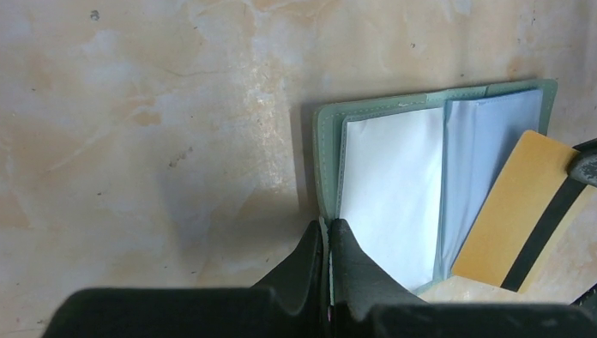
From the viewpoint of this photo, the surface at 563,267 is 11 inches away.
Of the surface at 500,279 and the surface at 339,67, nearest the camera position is the surface at 339,67.
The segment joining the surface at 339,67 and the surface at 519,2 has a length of 5 inches.
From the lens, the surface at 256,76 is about 5 inches away.
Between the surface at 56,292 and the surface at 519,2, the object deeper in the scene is the surface at 519,2.
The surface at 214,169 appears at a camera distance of 5 inches.
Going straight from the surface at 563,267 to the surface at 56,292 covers 13 inches.
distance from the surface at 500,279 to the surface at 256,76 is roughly 7 inches
